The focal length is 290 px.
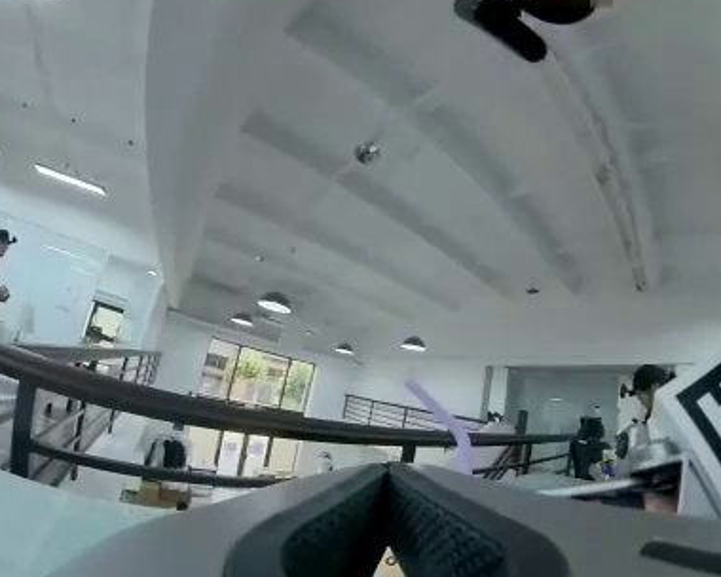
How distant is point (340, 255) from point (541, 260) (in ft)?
12.083

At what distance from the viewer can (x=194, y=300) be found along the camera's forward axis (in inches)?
267.63

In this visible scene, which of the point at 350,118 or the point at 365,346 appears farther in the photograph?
the point at 365,346

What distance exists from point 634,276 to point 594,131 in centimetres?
313.8

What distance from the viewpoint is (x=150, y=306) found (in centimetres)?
462.7

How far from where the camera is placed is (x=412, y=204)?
4180 mm

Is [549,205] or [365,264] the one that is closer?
[549,205]

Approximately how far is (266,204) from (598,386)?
7.437 meters

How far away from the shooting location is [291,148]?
3516 millimetres

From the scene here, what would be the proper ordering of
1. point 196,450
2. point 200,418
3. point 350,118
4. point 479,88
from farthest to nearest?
point 196,450 → point 350,118 → point 479,88 → point 200,418

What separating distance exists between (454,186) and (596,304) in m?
3.889

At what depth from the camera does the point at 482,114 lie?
247.1cm

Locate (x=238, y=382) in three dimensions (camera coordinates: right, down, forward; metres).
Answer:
(-3.120, 2.286, 6.712)

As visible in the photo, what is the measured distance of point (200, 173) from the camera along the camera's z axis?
2497 mm

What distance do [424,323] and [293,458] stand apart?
568.1 cm

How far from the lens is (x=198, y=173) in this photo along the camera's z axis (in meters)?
2.419

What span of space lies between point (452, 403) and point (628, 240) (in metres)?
4.874

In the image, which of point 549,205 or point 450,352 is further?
point 450,352

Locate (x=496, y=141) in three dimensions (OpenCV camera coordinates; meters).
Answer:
(1.377, -1.588, 2.709)

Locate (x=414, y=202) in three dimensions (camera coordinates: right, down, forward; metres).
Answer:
(0.773, -1.278, 4.129)

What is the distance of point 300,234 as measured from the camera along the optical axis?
5.133 m

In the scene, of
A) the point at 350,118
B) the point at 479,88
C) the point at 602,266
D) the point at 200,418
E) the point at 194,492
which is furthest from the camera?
the point at 194,492

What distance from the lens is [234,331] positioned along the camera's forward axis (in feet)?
23.112
